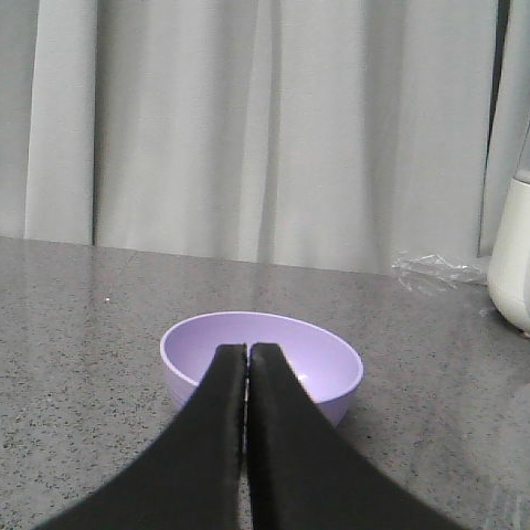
### need to line the fingers up with the bowl @ (313, 358), which way, left or right? Reply in plain English.
From the hand's current position, the bowl @ (313, 358) is to the right.

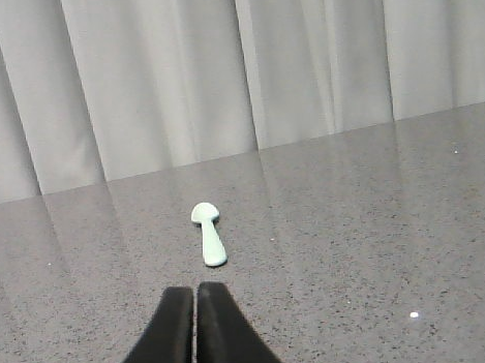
### need to line the fingers up with the spoon @ (207, 234), which way, left or right? Reply in plain English.
From the hand's current position, the spoon @ (207, 234) is to the right.

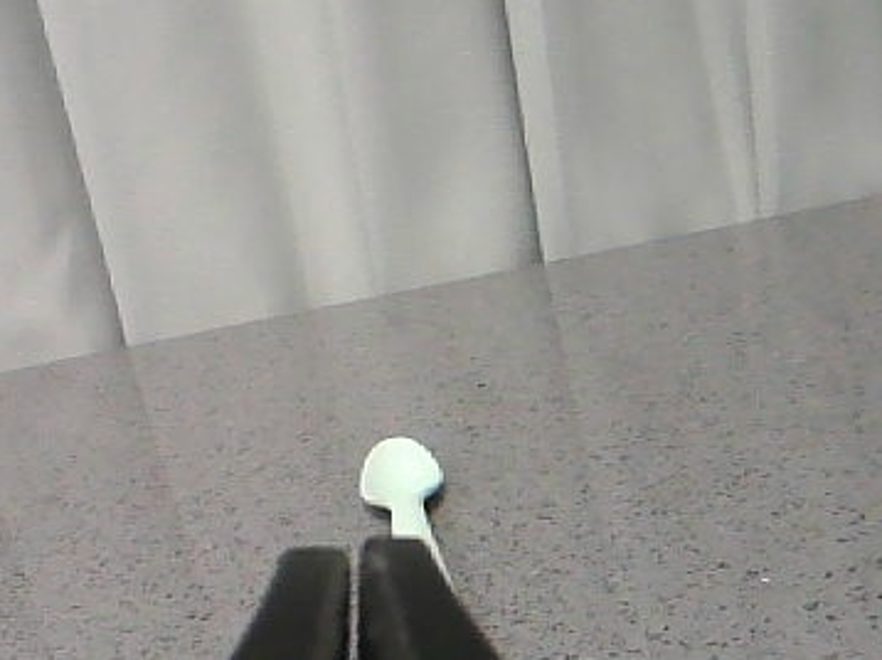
### need to line the fingers up with the spoon @ (397, 481), which way, left or right? Reply in plain English.
From the hand's current position, the spoon @ (397, 481) is to the right.

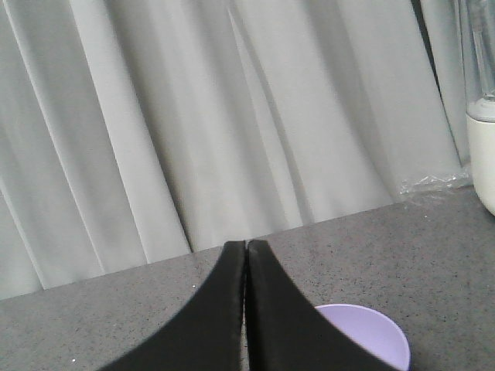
### need to line the fingers up with the bowl @ (371, 341), which way, left or right? Reply in plain English.
From the hand's current position, the bowl @ (371, 341) is to the right.

